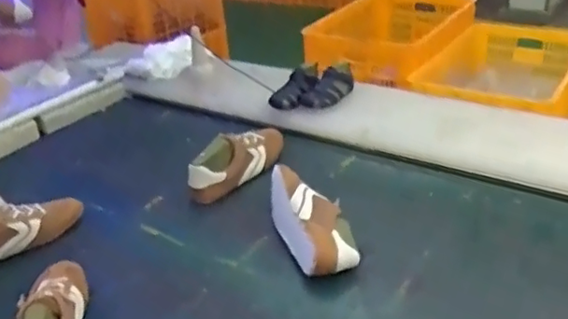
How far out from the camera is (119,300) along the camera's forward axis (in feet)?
3.180

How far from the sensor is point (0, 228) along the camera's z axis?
1002 mm

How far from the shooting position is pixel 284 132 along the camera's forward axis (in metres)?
1.330

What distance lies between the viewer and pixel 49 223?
1079 mm

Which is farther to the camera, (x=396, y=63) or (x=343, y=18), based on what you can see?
(x=343, y=18)

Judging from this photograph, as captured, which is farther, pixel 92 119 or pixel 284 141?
pixel 92 119

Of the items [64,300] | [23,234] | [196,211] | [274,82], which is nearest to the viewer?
[64,300]

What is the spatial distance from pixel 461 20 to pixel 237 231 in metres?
1.334

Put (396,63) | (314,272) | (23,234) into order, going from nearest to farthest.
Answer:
1. (314,272)
2. (23,234)
3. (396,63)

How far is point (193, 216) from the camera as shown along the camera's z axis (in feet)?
3.731

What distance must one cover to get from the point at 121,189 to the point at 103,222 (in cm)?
9.2

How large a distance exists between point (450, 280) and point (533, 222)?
0.790ft

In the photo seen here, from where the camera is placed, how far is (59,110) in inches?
57.11

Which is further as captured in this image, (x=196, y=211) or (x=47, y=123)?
(x=47, y=123)

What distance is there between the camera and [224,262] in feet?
3.244

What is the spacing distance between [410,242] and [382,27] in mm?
1591

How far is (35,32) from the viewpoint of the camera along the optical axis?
64.10 inches

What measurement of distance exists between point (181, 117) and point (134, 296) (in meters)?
0.568

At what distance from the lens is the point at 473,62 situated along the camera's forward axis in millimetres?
2066

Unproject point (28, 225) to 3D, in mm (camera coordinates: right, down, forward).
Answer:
(-447, 115, 1045)

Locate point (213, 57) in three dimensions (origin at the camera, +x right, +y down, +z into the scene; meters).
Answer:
(-0.190, -0.275, 1.604)

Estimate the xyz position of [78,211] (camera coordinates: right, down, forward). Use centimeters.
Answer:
(-38.7, 9.8, 112.6)

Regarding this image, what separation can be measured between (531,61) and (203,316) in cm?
172.1
